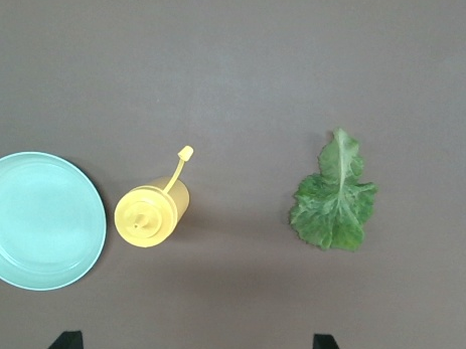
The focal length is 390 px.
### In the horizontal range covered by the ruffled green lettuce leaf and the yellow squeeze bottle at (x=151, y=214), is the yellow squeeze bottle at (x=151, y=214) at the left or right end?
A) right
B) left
B

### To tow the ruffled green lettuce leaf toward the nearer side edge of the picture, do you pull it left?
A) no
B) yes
A

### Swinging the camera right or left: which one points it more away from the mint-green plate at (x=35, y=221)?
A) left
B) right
B

